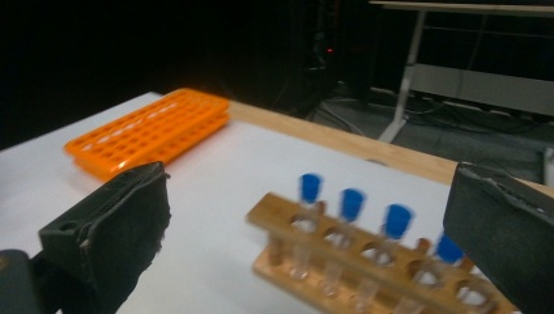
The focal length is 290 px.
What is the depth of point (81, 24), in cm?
105.2
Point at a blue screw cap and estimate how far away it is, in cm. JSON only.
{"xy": [448, 251], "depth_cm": 17.0}
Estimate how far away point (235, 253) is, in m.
0.306
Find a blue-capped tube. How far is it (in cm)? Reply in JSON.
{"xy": [339, 238], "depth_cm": 21.1}
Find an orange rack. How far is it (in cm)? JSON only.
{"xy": [146, 138], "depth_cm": 41.8}
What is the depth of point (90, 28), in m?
1.084
